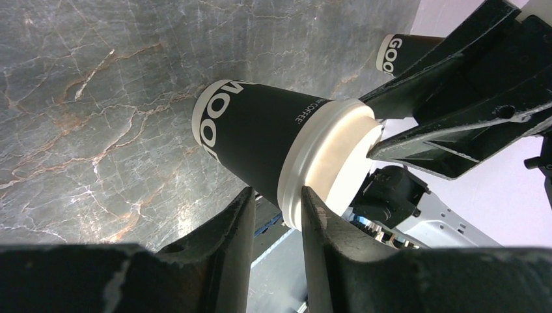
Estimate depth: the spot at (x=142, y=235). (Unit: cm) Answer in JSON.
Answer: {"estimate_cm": 21.8}
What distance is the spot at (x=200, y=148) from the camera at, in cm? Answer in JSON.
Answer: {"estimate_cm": 23.2}
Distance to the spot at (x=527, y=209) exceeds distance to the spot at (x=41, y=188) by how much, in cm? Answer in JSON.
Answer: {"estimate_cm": 43.9}
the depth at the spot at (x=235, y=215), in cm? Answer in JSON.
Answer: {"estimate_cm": 10.2}
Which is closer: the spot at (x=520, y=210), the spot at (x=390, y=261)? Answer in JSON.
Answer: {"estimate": "spot at (x=390, y=261)"}
